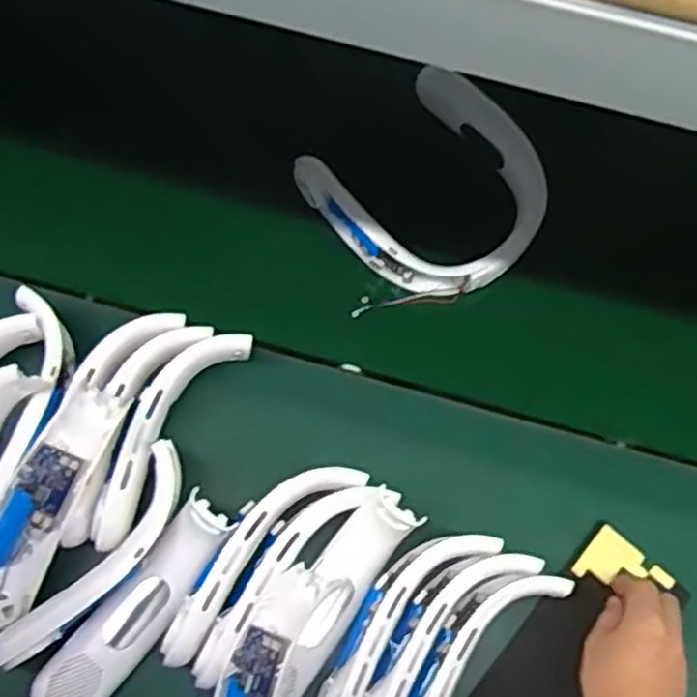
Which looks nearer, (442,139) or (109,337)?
(109,337)

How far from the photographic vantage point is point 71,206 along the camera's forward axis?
0.87 metres

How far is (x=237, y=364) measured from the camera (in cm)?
63.9

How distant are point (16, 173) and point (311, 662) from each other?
64.0 centimetres

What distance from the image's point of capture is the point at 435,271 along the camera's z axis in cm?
65.2

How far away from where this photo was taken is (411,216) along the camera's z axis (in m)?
0.91

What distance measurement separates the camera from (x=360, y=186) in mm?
907

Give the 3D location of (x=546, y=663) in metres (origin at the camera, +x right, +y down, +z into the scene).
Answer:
(0.152, 0.242, 0.564)

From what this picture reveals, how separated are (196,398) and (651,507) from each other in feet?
1.29

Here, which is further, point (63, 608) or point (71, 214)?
point (71, 214)

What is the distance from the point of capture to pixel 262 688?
1.676ft

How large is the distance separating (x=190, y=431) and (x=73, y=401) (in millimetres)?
107

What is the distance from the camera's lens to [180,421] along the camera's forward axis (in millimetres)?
629

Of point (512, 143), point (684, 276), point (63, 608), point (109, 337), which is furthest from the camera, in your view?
point (684, 276)

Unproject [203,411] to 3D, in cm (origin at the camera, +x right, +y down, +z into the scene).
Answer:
(-12.5, 5.4, 63.2)

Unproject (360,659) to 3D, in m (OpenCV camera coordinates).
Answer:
(0.008, 0.225, 0.530)

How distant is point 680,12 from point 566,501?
454mm

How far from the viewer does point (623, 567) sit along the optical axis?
59.5 cm

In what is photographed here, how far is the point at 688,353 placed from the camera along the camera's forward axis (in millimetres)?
692

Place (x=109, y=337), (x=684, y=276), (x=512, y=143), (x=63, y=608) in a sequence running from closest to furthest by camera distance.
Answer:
(x=63, y=608)
(x=109, y=337)
(x=512, y=143)
(x=684, y=276)

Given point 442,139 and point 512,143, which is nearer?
point 512,143

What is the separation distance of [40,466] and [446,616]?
0.32 m
